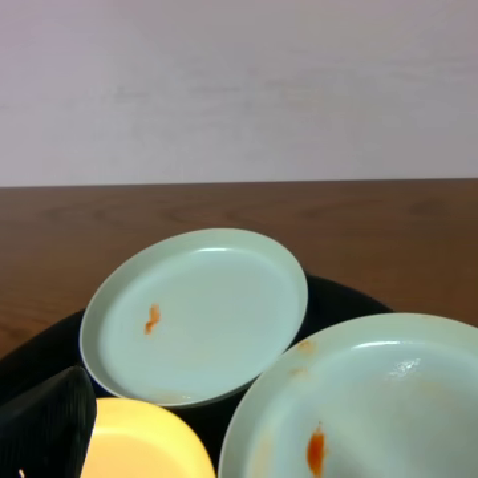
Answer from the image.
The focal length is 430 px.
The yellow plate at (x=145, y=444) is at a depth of 27 centimetres.
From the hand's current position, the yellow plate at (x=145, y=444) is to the left.
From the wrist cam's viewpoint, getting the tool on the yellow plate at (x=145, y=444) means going down.
